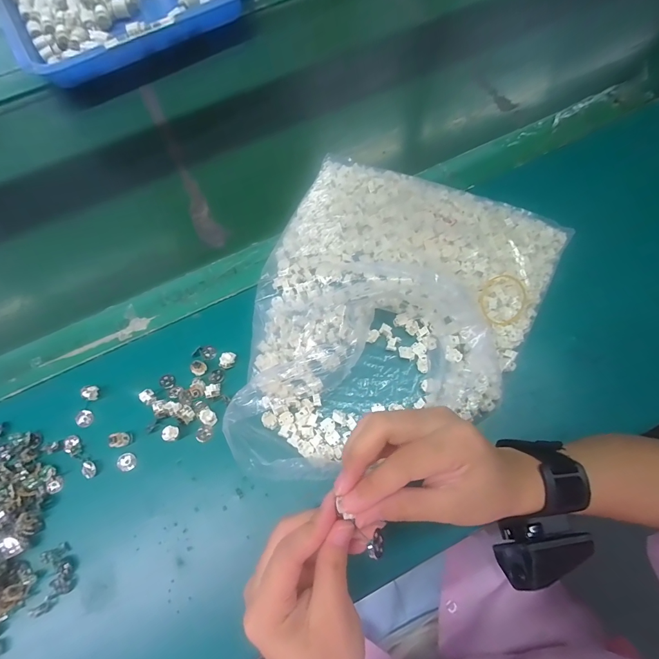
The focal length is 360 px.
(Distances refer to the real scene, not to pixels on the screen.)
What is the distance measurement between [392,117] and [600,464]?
549 millimetres

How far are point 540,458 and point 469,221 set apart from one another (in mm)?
244

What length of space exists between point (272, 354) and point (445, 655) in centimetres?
33.8

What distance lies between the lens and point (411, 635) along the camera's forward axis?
1.201ft

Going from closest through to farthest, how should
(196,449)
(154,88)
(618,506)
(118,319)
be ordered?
(618,506), (196,449), (118,319), (154,88)

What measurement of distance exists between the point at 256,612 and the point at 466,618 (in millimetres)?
289

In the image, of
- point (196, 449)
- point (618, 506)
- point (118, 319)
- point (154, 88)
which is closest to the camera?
point (618, 506)

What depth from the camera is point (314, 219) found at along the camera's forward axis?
0.394m

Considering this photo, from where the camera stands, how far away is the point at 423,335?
1.160ft

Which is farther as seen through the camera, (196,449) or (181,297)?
(181,297)

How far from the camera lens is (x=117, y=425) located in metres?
0.341

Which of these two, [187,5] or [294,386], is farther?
[187,5]

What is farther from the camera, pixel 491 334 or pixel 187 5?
pixel 187 5

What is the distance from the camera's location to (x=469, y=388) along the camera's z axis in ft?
1.083

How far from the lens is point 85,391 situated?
0.343 metres

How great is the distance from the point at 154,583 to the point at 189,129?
579 millimetres

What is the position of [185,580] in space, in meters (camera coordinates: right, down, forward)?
(-0.120, 0.210, 0.287)

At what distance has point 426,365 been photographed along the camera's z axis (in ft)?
1.123

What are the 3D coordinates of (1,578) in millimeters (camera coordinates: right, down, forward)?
(-270, 206, 285)

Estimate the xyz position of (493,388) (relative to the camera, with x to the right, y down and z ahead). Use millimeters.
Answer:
(149, 55, 322)

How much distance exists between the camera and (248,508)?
1.008 ft

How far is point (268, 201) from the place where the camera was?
650 mm

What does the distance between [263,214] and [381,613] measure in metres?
0.614
